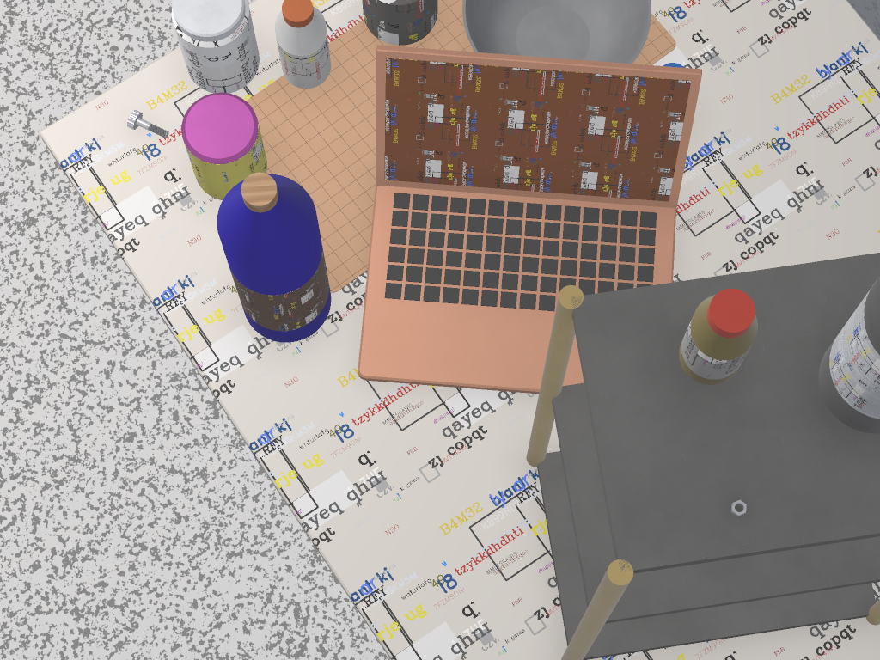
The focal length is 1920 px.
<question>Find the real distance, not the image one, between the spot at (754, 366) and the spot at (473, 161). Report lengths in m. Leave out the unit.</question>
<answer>0.60</answer>
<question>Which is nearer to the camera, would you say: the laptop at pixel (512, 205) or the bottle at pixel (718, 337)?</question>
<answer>bottle</answer>
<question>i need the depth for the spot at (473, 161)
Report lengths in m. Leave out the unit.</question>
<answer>1.89</answer>
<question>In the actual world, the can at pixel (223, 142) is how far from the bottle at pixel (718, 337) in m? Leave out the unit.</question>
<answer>0.72</answer>
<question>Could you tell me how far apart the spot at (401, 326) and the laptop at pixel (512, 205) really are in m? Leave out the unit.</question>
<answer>0.17</answer>
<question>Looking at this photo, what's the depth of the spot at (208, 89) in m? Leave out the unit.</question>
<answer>1.96</answer>
